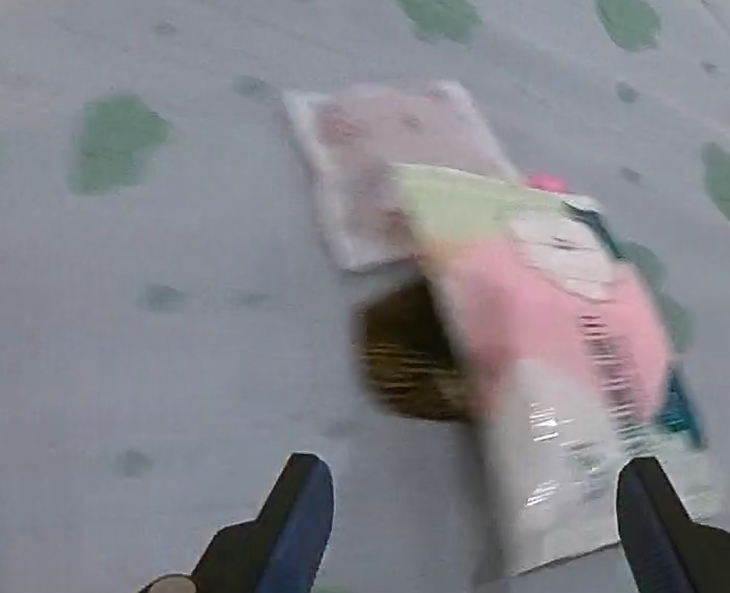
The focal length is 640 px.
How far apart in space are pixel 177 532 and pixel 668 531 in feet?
0.497

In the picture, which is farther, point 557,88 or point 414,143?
point 557,88

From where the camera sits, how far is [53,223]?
0.252 m

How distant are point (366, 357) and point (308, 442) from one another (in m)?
0.036

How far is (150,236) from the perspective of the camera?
0.249 metres

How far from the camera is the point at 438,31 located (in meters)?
0.324

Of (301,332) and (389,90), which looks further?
(389,90)

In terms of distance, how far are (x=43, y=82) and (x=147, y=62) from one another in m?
0.061

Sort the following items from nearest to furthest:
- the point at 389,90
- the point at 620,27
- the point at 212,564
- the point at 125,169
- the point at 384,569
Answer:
the point at 212,564
the point at 384,569
the point at 125,169
the point at 389,90
the point at 620,27

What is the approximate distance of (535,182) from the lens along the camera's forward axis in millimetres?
268

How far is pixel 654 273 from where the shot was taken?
24.5 centimetres

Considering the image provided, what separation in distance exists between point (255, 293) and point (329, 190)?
5.7 cm

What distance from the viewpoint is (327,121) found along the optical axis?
0.285 metres

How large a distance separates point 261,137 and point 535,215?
0.133 m

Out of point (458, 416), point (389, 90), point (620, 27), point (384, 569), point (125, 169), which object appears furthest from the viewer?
point (620, 27)

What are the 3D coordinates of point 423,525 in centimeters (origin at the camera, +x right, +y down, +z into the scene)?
(1.7, 7.1, 18.9)

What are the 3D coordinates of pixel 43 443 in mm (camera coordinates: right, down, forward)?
(-114, 50, 201)

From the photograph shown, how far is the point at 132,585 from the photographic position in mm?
176

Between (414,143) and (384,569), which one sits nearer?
(384,569)

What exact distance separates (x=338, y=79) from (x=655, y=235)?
0.166 metres

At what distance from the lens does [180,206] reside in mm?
258

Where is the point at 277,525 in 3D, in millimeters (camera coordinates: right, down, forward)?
(-14, 35, 95)

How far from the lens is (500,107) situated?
0.295 m
